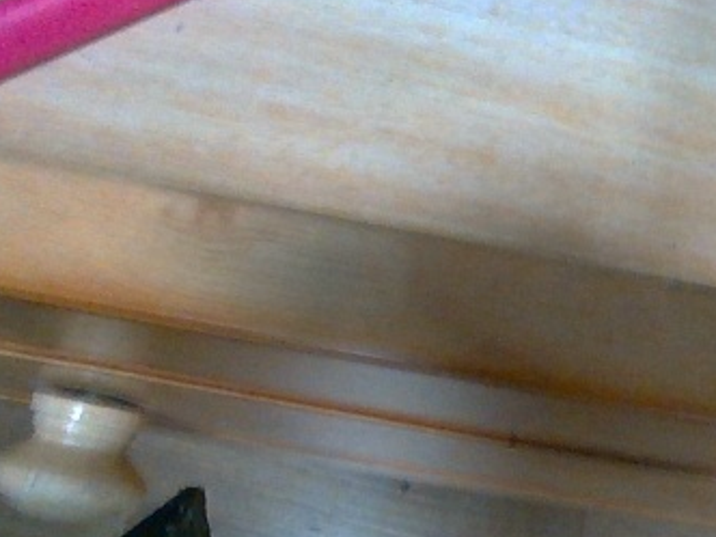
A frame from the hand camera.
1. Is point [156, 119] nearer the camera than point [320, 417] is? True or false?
false
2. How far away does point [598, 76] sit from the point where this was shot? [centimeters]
20.5cm
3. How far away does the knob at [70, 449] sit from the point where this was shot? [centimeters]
14.6cm
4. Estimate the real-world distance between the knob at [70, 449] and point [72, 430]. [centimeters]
0.3cm
